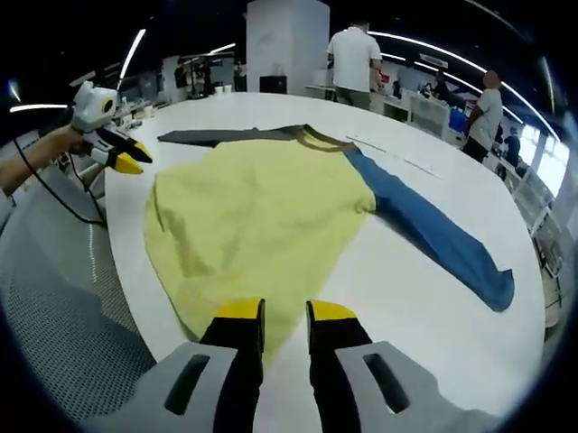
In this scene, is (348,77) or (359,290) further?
(348,77)

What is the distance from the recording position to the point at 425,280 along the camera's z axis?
0.163 meters

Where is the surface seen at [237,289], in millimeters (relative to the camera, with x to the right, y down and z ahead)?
(-41, 61, 151)

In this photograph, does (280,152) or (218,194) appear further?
(280,152)

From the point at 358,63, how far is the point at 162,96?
5449 mm

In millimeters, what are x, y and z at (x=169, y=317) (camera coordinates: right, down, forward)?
(-107, 92, 134)

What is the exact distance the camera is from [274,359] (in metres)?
0.116

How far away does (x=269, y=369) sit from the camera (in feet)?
0.362

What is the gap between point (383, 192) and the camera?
10.33 inches

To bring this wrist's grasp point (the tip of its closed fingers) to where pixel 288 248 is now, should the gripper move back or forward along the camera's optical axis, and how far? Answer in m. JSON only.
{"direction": "forward", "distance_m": 0.061}

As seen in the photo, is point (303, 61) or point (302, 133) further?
point (303, 61)

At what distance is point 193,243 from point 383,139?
57.1cm

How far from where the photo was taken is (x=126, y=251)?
0.598 feet

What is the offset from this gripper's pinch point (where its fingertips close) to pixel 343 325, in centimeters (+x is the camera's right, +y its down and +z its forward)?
(1.6, -0.5, -5.1)

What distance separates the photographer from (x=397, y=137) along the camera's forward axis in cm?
54.2

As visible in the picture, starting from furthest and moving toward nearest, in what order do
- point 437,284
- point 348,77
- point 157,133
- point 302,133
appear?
point 348,77 → point 157,133 → point 302,133 → point 437,284

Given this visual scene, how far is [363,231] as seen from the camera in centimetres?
21.9

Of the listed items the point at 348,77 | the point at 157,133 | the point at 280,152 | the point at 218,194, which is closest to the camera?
the point at 218,194

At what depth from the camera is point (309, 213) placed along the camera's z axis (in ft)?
0.763

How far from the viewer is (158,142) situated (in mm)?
480

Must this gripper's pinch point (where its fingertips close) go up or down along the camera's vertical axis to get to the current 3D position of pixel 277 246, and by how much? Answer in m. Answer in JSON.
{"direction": "up", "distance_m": 0.026}

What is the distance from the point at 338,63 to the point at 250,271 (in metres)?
2.128

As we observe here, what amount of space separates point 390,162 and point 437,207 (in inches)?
6.22

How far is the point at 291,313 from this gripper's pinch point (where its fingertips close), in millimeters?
27

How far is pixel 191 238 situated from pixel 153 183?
187 millimetres

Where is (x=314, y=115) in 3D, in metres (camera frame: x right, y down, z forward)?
(0.108, -0.382, 0.643)

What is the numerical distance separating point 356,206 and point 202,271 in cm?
20.0
